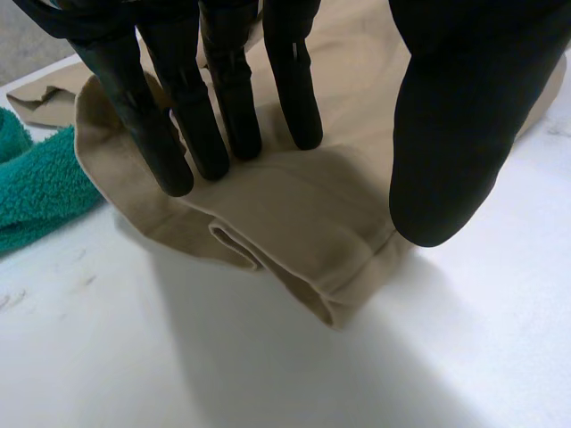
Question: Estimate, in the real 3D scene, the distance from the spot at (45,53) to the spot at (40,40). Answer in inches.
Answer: 0.8 in

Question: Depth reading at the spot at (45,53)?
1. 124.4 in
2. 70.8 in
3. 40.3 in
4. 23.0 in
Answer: 4

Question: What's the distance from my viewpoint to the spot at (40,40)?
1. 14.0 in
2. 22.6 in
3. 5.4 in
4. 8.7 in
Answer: 2

